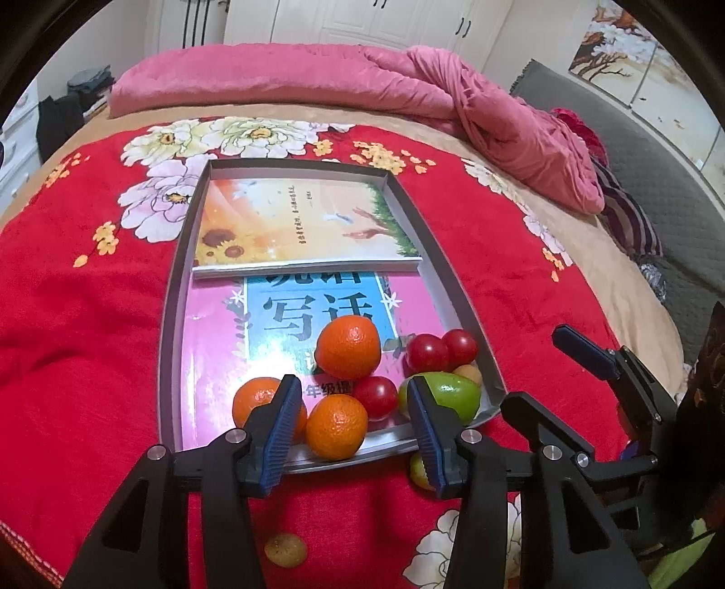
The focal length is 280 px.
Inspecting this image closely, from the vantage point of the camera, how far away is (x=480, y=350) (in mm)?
206

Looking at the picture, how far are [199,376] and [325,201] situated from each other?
21.3 cm

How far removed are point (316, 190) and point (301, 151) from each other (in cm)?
10.9

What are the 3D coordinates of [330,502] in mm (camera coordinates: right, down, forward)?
(-16, 117, 141)

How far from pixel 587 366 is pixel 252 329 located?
23.8 cm

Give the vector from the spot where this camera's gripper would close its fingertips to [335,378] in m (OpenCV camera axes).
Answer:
(-0.015, 0.012, 0.055)

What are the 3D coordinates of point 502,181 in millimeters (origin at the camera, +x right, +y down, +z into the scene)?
(330, -294, 524)

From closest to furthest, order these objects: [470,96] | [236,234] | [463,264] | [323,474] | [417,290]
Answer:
[323,474], [236,234], [417,290], [463,264], [470,96]

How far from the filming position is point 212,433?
0.466ft

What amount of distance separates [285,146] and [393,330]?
30.3cm

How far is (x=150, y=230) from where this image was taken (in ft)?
0.665

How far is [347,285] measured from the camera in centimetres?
23.3

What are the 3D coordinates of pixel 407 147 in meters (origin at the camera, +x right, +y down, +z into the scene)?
(0.085, -0.277, 0.413)

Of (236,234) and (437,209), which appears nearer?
(236,234)

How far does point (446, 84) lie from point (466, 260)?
0.693 meters

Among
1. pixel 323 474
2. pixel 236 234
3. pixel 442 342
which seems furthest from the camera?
pixel 236 234

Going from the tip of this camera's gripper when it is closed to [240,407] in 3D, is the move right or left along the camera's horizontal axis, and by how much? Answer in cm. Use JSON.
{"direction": "left", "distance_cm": 6.0}

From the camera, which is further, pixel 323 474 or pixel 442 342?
pixel 442 342

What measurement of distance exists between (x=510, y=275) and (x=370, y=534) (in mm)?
307

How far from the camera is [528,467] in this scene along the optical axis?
64 mm

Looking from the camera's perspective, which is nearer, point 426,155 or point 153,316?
point 153,316

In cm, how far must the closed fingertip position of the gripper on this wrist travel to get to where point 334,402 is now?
2.2

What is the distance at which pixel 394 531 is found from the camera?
0.455 ft

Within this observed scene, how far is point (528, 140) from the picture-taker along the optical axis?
465 mm

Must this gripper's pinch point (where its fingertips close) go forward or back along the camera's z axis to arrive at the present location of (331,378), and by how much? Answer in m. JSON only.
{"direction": "forward", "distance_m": 0.054}

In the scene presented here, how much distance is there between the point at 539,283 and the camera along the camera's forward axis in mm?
309

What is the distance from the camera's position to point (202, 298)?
190mm
